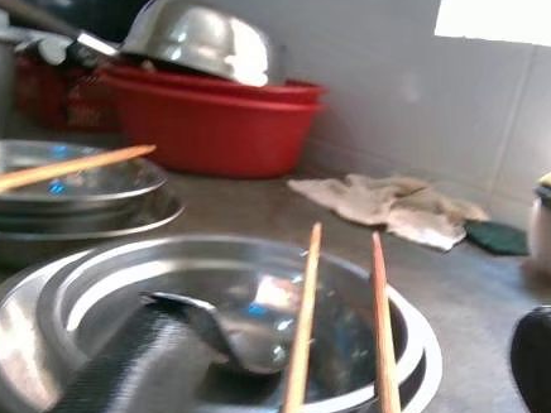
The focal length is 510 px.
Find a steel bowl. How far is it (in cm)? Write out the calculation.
Location: (181, 32)
Edges: (135, 21), (280, 58)
Apparent size = sqrt((280 - 135)^2 + (58 - 21)^2) = 150 px
Actual size: about 17.7 cm
Depth = focal length * actual size / apparent size = 510 * 17.7 / 150 = 60.2 cm
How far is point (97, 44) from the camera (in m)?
0.539
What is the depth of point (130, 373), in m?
0.068
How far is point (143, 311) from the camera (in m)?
0.084
